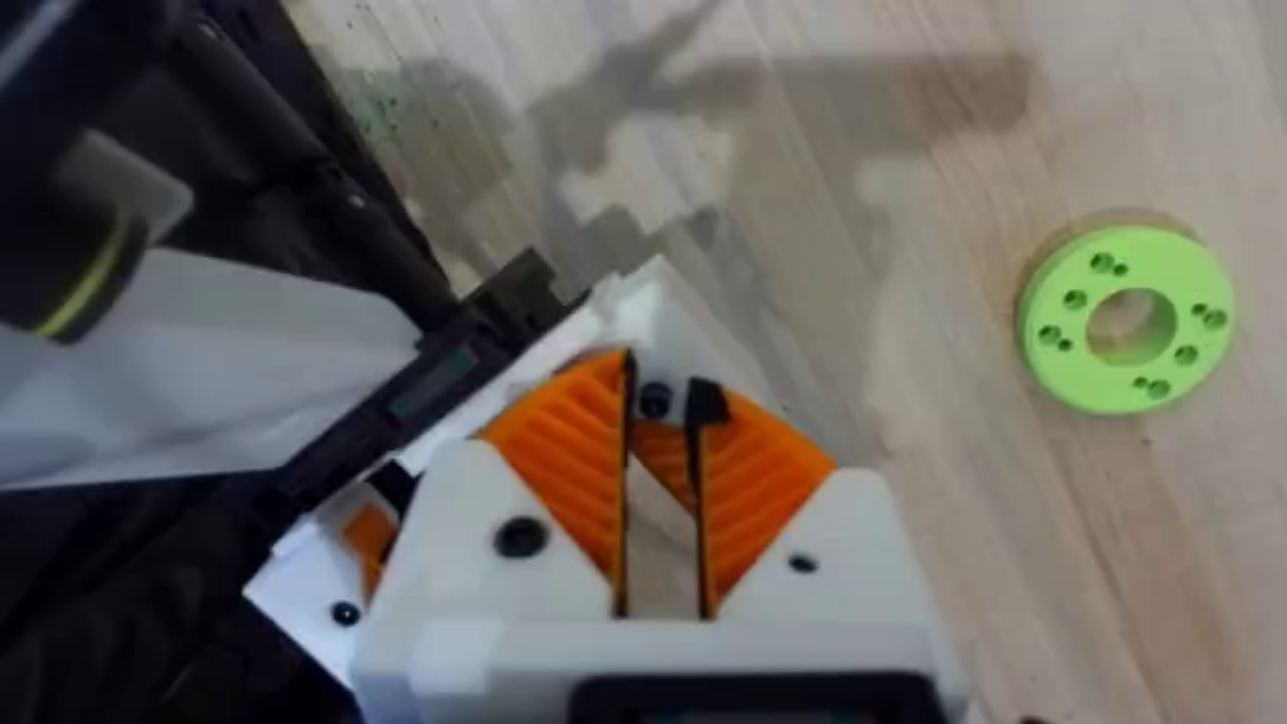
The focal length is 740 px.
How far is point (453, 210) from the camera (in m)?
0.38
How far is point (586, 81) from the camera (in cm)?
34.8
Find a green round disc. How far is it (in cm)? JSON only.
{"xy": [1119, 375], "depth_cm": 34.1}
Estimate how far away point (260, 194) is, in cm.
19.7
